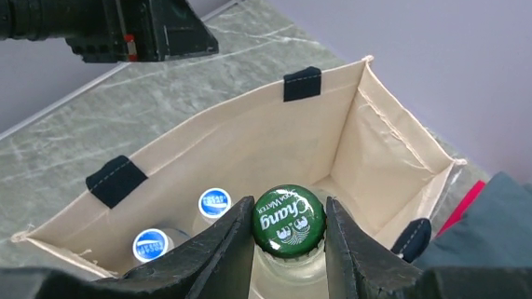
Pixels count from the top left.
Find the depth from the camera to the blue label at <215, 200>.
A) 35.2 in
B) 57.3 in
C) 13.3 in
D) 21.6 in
C)
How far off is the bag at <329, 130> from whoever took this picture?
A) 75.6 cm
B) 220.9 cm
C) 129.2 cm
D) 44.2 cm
D)
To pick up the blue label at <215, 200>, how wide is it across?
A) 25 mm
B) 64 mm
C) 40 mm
A)
